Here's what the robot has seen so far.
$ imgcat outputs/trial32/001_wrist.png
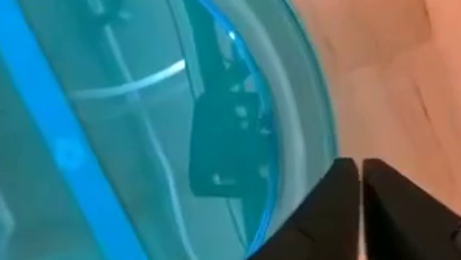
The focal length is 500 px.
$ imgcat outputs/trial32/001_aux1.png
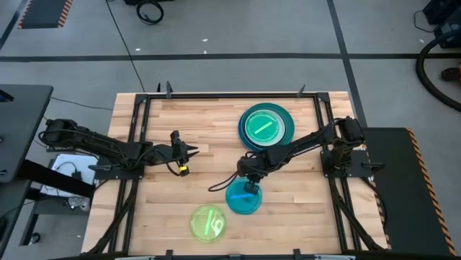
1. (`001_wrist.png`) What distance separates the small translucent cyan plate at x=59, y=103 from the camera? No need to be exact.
It's about 15 centimetres away.
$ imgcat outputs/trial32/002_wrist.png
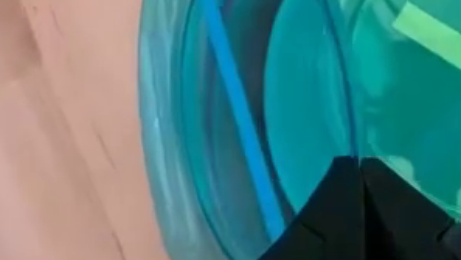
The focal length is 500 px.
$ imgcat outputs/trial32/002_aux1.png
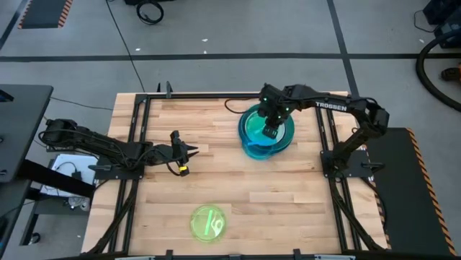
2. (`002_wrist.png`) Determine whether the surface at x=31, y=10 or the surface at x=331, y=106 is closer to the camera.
That would be the surface at x=331, y=106.
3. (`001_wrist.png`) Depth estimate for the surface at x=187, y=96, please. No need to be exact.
14 centimetres or so.
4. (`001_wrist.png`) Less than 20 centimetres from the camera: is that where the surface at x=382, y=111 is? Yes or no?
Yes.
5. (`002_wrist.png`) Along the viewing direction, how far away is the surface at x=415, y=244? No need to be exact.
The depth is 7 centimetres.
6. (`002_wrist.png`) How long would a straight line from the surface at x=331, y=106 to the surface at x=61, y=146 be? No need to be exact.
It's about 17 centimetres.
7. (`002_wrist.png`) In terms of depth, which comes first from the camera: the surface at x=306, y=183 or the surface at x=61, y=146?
The closer one is the surface at x=306, y=183.
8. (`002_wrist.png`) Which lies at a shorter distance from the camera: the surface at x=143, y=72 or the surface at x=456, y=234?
Looks like the surface at x=456, y=234.
